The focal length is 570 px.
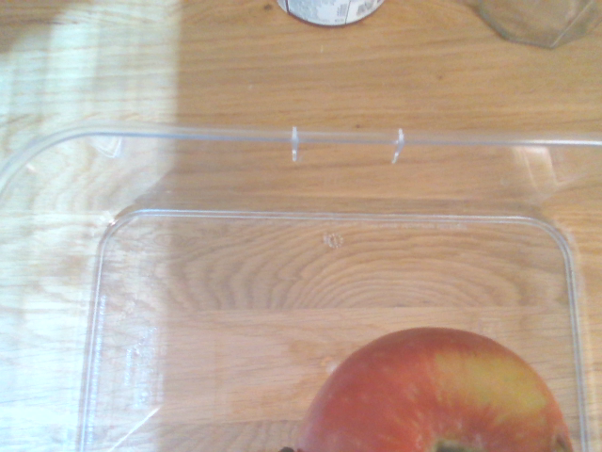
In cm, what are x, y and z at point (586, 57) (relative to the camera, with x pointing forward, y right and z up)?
(27.9, 13.8, 7.9)

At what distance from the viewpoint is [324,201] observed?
0.262 m

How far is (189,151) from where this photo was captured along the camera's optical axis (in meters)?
0.265

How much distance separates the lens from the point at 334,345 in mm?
249

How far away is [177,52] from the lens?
27.6 centimetres

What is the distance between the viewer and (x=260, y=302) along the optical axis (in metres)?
0.252

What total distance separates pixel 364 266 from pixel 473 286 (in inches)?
1.94

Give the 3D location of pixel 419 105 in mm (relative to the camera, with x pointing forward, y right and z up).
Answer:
(272, 56, 55)

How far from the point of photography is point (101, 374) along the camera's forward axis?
0.806 ft

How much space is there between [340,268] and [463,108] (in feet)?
0.317

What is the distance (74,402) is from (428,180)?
0.183 meters

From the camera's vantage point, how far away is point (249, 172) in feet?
0.864

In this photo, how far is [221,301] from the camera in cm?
25.2

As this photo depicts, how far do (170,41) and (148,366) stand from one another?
15.2 cm

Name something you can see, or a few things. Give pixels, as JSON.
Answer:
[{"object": "clear container", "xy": [198, 141]}, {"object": "apple", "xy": [434, 395]}]
